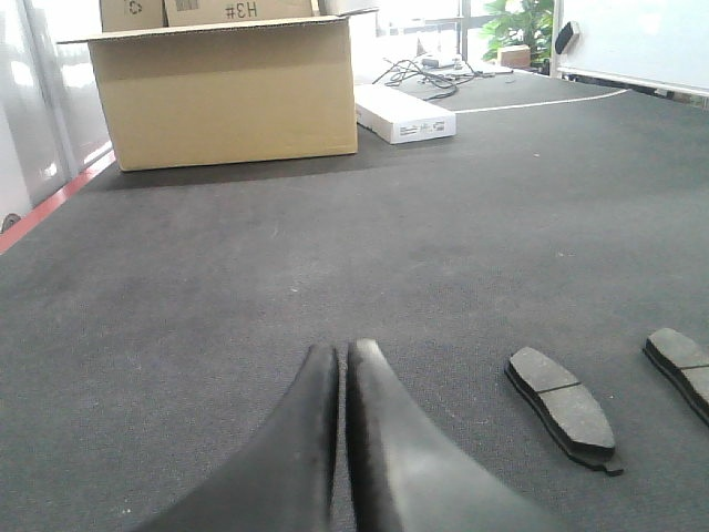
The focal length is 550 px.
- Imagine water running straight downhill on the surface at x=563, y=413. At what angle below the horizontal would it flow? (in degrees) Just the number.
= 2
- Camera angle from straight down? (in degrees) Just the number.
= 65
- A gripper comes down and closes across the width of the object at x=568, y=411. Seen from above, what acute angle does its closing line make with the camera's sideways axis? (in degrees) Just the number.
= 10
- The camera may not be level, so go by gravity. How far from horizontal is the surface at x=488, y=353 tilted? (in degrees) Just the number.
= 0
